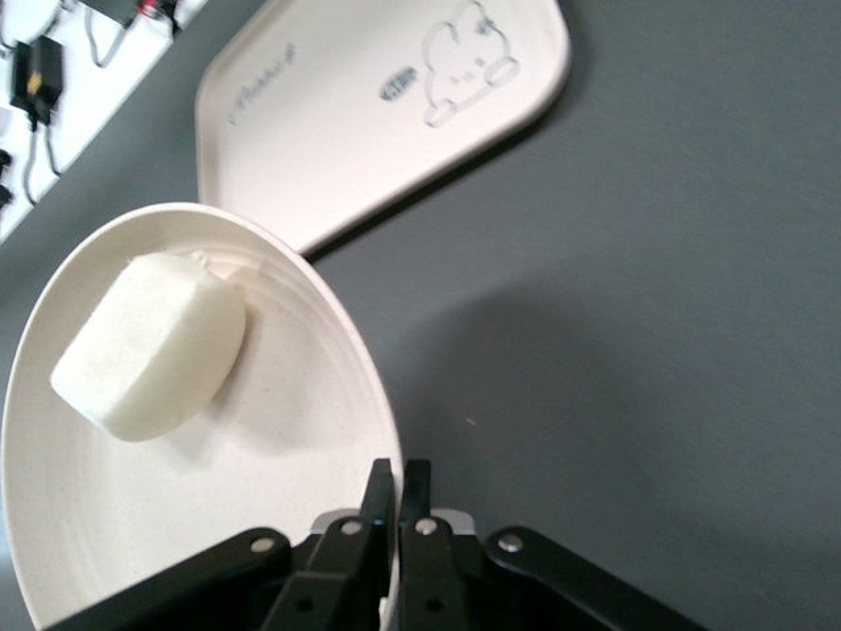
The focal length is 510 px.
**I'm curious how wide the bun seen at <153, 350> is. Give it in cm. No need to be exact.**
5

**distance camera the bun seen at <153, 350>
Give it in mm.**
167

